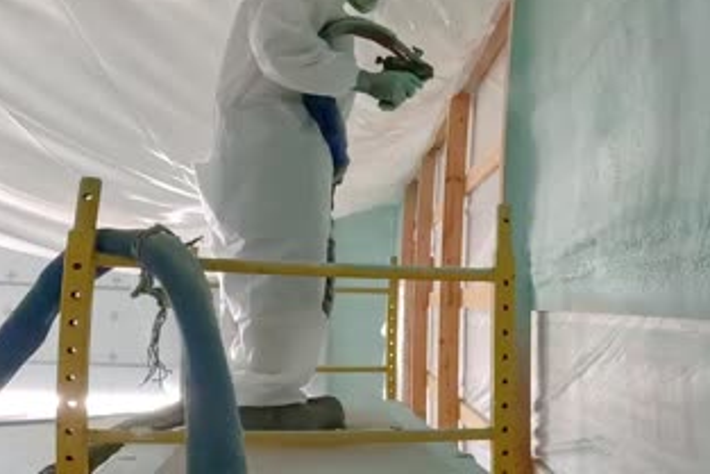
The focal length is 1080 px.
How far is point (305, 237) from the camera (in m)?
3.521
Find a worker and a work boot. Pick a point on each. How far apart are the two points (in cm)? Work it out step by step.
Worker: at (289, 164), depth ≈ 351.4 cm
Work boot: at (296, 416), depth ≈ 349.6 cm
Difference across the image ≈ 81.3 cm
Depth difference = 351.4 - 349.6 = 1.8 cm
Distance = sqrt(difference across the image^2 + depth difference^2) = sqrt(81.3^2 + 1.8^2) = 81.3 cm
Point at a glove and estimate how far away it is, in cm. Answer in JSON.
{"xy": [389, 87], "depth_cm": 373.1}
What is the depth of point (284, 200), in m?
3.496
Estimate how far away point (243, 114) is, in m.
3.562
